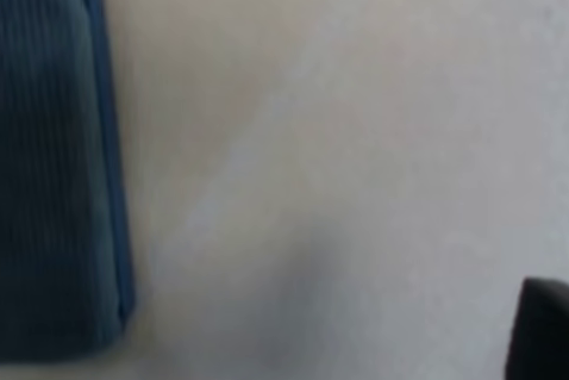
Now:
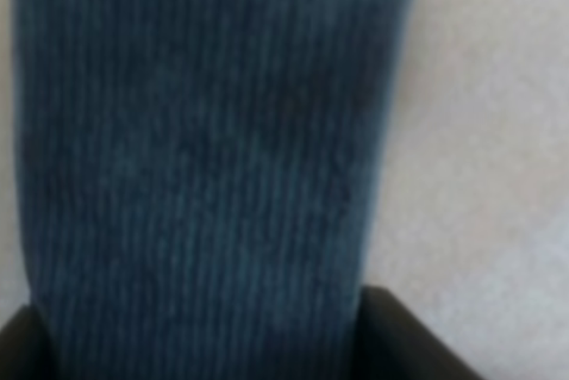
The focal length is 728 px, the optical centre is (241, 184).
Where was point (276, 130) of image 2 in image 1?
[14, 133]
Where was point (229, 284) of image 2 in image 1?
[9, 225]
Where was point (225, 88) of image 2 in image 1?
out of view
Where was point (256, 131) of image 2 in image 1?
[2, 136]
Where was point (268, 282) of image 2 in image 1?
[31, 220]
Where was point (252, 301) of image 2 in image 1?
[25, 233]
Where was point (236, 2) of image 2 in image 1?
out of view
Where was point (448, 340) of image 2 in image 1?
[184, 239]
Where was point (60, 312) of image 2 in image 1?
out of view
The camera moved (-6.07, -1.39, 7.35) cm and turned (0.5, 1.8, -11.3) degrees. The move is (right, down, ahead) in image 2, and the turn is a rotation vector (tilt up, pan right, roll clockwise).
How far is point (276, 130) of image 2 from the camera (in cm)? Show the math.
Same point in image 1: (14, 133)
Lens distortion: small
Without the rotation = (14, 133) rotated by (-0.5, -1.8, 11.3) degrees = (3, 93)
Disparity in x = 3 - 276 = -273 px
Pixels from centre = 3 - 241 = -238 px
Depth = (focal length × move right - pixels from centre × move ahead) / disparity = (728 × (-6.07) - (-238) × 7.35) / (-273) = (-4418.96 - (-1749.3)) / (-273) = -2669.66 / (-273) = 9.8 cm
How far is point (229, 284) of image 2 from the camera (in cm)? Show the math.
Same point in image 1: (9, 225)
Lens distortion: small
Without the rotation = (9, 225) rotated by (-0.5, -1.8, 11.3) degrees = (-21, 183)
Disparity in x = -21 - 229 = -250 px
Pixels from centre = -21 - 241 = -262 px
Depth = (focal length × move right - pixels from centre × move ahead) / disparity = (728 × (-6.07) - (-262) × 7.35) / (-250) = (-4418.96 - (-1925.7)) / (-250) = -2493.26 / (-250) = 10.0 cm
